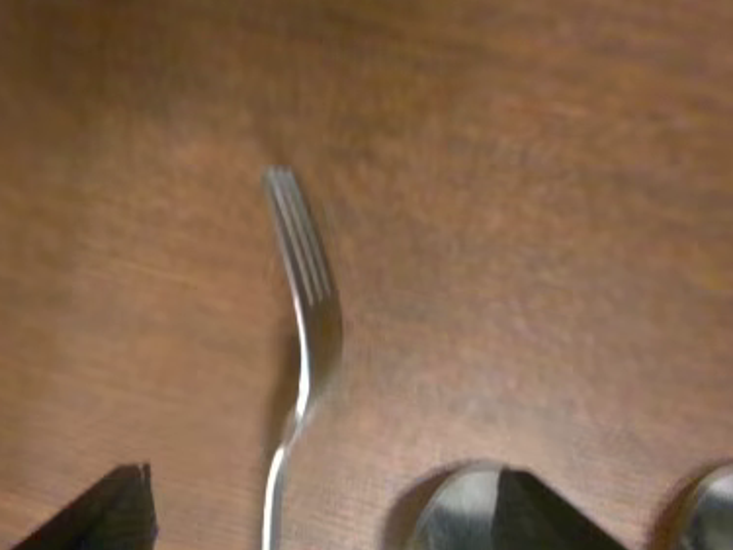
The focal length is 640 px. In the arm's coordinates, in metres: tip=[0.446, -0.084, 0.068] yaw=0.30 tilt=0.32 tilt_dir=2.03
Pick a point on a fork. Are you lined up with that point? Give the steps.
Fork: at (315, 298)
Spot straight below the gripper: (332, 361)
Error right in the image ≈ -0.004 m
Error up in the image ≈ 0.017 m
Image right, in the arm's axes = (cos(yaw), sin(yaw)) = (cos(0.30), sin(0.30)) = (0.955, 0.296)
Image up, in the arm's axes = (-sin(yaw), cos(yaw)) = (-0.296, 0.955)
Move = error right × image right + error up × image up = -0.004 × (0.955, 0.296) + 0.017 × (-0.296, 0.955) = (-0.009, 0.015) m
New position = tip + move = (0.446, -0.084) + (-0.009, 0.015) = (0.437, -0.069) m
Distance to move = √((-0.009)² + 0.015²) = 0.017 m
Lined up (within 0.02 m)? 0.017 < 0.02, so yes
